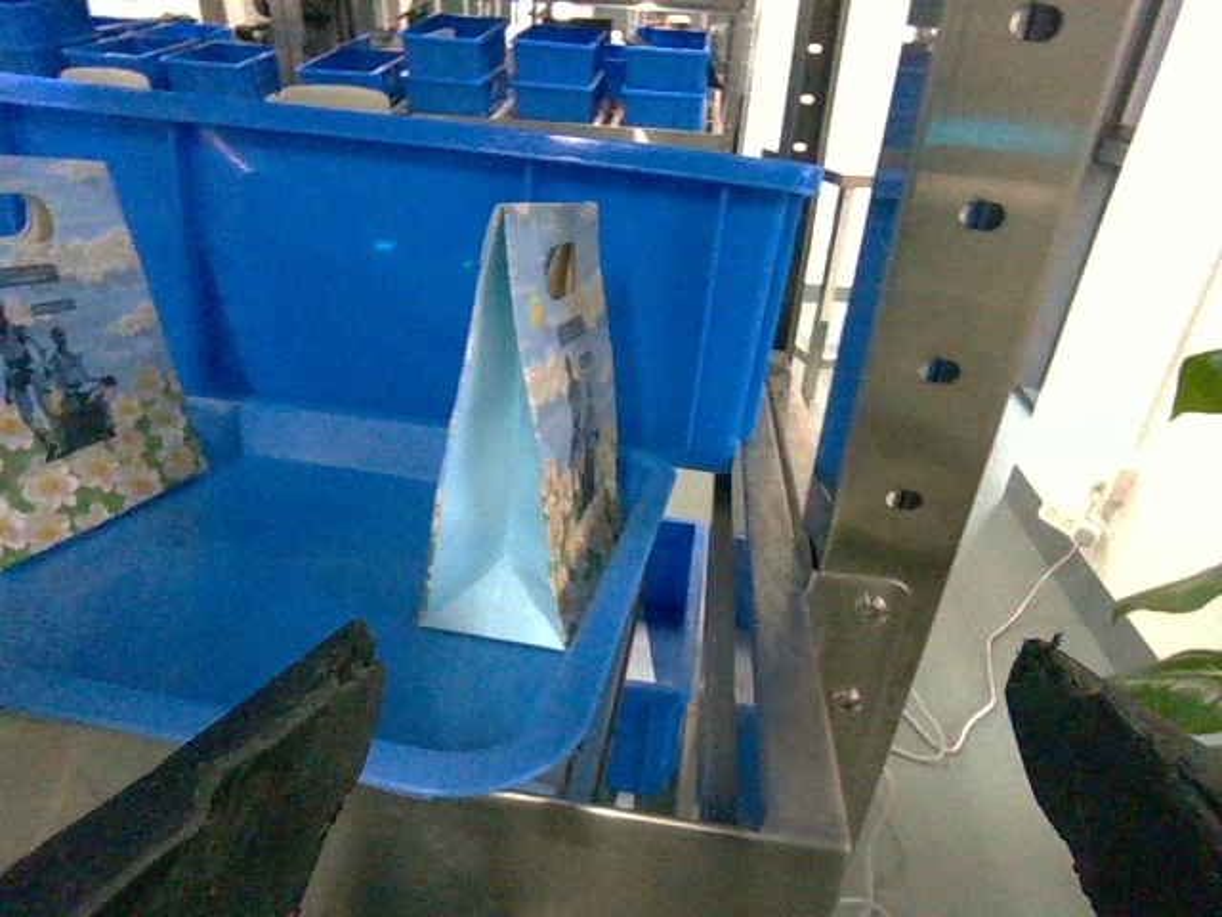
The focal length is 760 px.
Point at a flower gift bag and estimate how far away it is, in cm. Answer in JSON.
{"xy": [527, 516], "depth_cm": 27.1}
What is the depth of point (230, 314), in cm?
43.4
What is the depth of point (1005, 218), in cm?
22.2
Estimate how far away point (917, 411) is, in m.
0.254
